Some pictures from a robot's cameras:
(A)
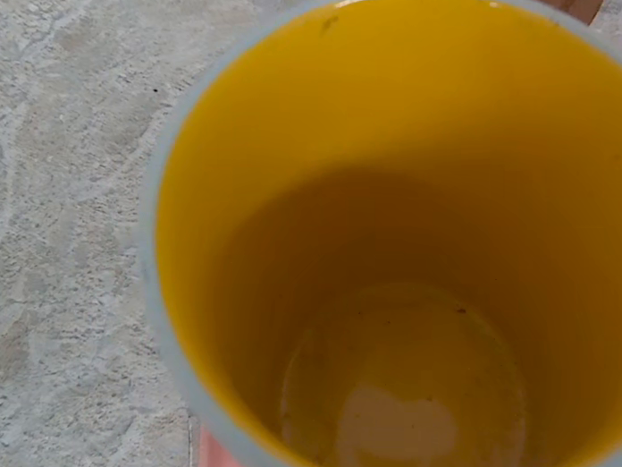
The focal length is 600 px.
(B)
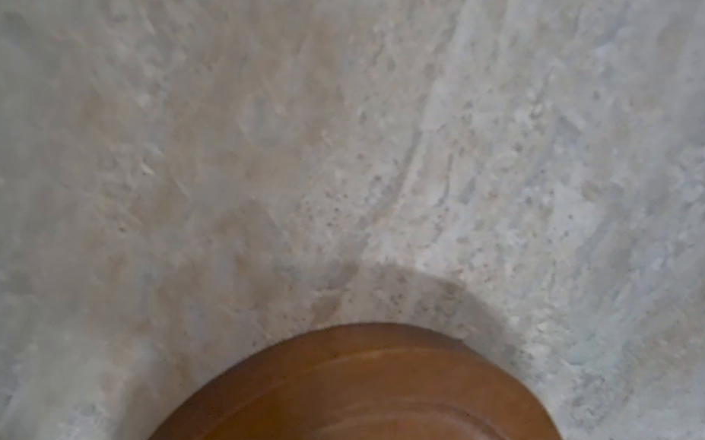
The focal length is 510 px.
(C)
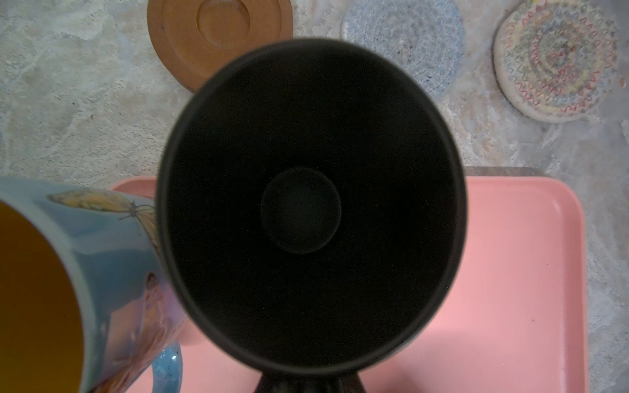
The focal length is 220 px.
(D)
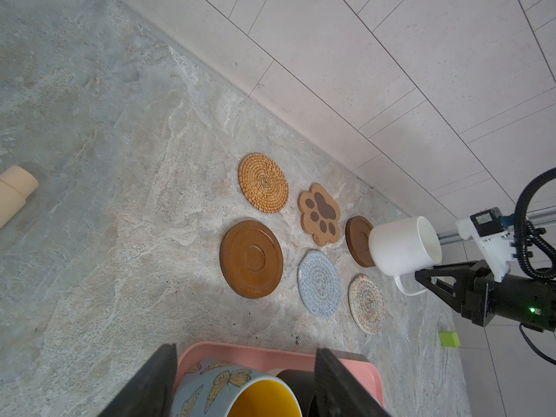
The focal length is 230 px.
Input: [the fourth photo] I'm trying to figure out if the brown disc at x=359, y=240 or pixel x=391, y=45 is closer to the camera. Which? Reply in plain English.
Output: Going with pixel x=391, y=45.
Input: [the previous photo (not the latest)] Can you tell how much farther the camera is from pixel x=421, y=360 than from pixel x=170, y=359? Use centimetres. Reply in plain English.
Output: Pixel x=421, y=360 sits 3.7 cm further back.
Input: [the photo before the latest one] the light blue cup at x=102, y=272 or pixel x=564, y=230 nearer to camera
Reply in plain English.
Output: The nearer one is the light blue cup at x=102, y=272.
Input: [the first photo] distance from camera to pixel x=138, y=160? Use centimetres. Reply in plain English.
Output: 22.4 cm or so.
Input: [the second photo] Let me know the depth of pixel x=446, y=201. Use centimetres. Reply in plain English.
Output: Estimated at 10.7 cm.
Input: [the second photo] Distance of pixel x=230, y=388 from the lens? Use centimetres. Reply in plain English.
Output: The camera is 8.6 cm from pixel x=230, y=388.
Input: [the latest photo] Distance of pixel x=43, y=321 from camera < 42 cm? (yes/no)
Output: Yes
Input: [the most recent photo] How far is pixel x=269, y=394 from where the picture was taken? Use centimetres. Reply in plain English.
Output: I'd estimate 20.4 cm.
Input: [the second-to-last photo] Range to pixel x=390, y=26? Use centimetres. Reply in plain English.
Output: Its depth is about 18.1 cm.
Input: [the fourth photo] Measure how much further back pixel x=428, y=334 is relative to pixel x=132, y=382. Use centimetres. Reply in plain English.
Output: 56.3 cm.
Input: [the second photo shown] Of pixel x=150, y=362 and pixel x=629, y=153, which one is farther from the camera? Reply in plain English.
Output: My answer is pixel x=629, y=153.
